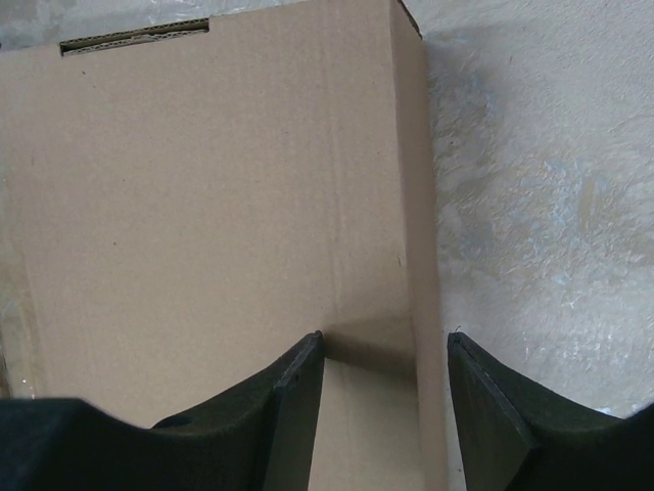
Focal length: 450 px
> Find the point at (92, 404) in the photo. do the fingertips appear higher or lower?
higher
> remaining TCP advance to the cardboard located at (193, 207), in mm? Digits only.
32
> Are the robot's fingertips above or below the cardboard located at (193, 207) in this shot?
below
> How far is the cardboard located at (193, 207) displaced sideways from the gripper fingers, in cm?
left: 6.6
